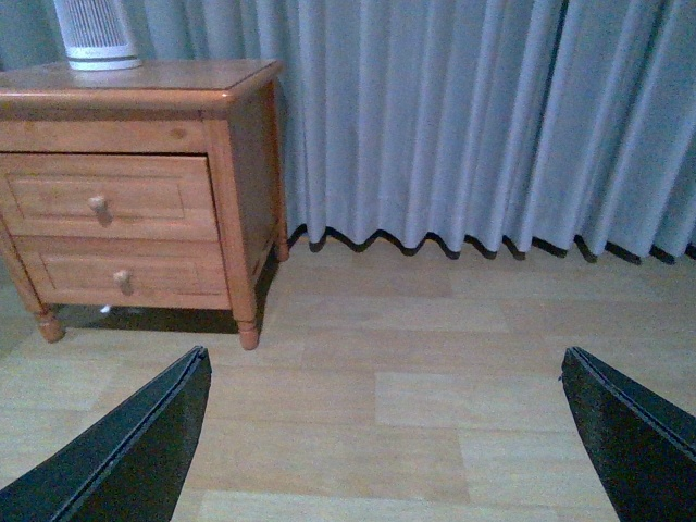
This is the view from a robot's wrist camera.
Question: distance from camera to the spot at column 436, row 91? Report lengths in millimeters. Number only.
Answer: 976

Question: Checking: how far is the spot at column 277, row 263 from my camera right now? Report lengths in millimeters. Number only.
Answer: 1188

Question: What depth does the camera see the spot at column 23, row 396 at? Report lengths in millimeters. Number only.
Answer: 779

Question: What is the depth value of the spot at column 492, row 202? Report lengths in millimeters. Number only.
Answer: 1154

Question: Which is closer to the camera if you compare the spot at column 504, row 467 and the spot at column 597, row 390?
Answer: spot at column 597, row 390

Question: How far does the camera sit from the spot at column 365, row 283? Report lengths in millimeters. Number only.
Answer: 1112

